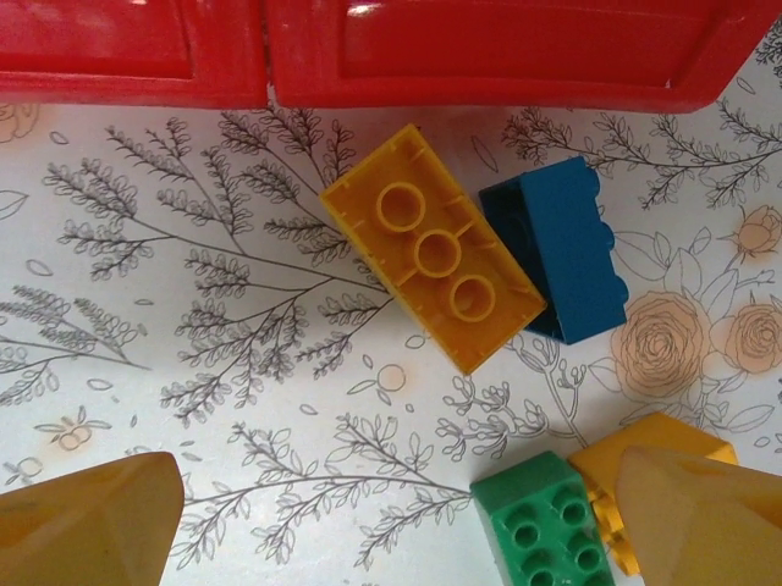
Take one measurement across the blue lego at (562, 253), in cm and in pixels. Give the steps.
Real span: about 4.7 cm
Edge pixels: (532, 171), (592, 334)
Span in pixels = sqrt((592 - 532)^2 + (334 - 171)^2) = 174 px
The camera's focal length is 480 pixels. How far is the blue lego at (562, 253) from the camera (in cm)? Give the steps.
Depth = focal length * real span / span in pixels = 480 * 4.7 / 174 = 13.0 cm
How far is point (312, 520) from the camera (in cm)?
15.2
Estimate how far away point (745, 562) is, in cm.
6.2
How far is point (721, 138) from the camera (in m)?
0.167
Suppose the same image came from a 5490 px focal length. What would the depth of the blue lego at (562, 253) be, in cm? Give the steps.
Depth = focal length * real span / span in pixels = 5490 * 4.7 / 174 = 148.3 cm
